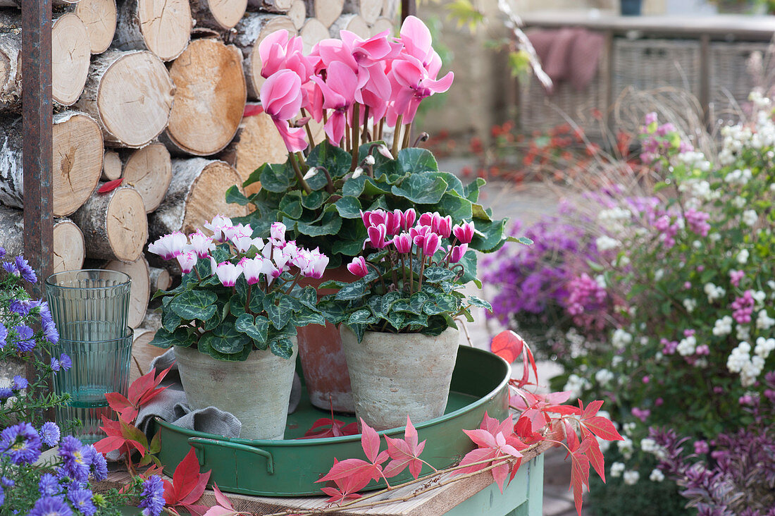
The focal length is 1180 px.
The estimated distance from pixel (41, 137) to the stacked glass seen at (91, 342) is 0.20 m.
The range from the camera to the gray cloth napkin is 1.15 m.
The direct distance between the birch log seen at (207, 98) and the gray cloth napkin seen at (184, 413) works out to 0.40 m.
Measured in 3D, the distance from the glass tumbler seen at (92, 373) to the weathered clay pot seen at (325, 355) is 0.26 m.
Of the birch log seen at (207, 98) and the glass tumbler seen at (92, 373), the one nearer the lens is the glass tumbler.
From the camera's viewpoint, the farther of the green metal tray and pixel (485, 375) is pixel (485, 375).
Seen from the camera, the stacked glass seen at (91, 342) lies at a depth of 1.14 m.
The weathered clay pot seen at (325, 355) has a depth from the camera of 1.29 m.
